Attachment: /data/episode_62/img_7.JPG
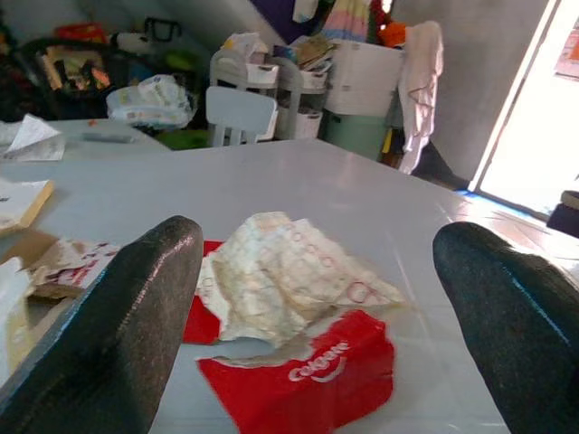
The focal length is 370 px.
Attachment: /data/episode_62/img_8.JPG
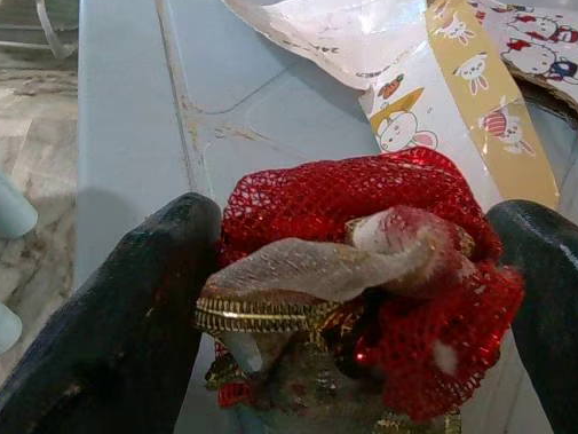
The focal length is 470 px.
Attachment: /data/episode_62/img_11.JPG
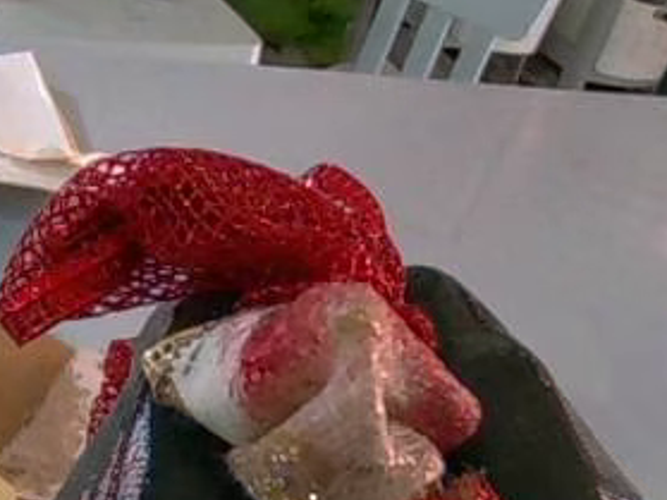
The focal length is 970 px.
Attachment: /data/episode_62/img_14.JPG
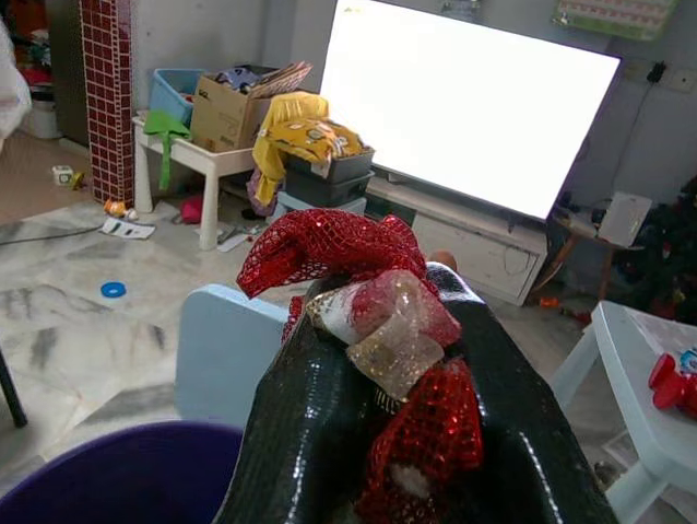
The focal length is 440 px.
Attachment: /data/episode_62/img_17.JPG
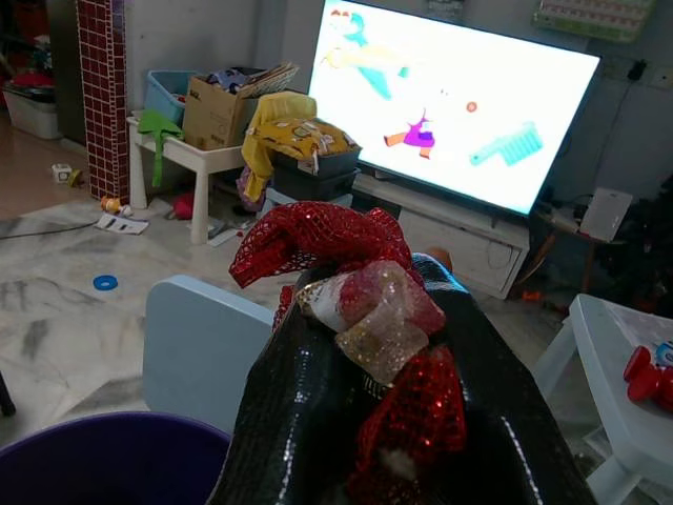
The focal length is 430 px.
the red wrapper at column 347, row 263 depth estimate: 0.07 m.
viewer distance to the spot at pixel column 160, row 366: 0.52 m.
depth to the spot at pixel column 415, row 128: 1.92 m.
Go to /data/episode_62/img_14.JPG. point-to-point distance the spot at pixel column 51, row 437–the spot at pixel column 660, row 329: 1.38 m.
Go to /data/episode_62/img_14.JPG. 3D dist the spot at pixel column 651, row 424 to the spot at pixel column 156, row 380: 1.09 m.
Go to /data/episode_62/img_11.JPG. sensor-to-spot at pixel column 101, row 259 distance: 0.07 m.
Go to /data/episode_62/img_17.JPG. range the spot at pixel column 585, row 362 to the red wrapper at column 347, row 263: 0.98 m.
